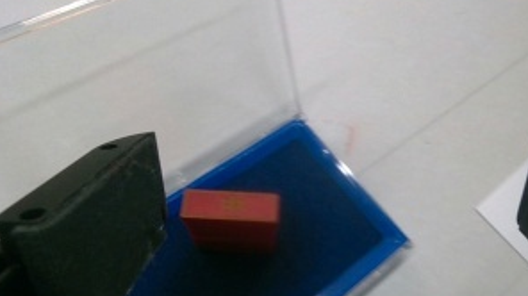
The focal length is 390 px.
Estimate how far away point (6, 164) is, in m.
0.186
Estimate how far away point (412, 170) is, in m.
0.213
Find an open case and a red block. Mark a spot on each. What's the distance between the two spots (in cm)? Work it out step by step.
Open case: at (295, 268), depth ≈ 16.8 cm
Red block: at (231, 220), depth ≈ 14.4 cm
Offset in the image plane ≈ 3.2 cm
Depth offset = 16.8 − 14.4 = 2.4 cm
Distance = √(offset in the image plane² + depth offset²) = √(3.2² + 2.4²) = 4.0 cm
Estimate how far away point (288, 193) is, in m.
0.182
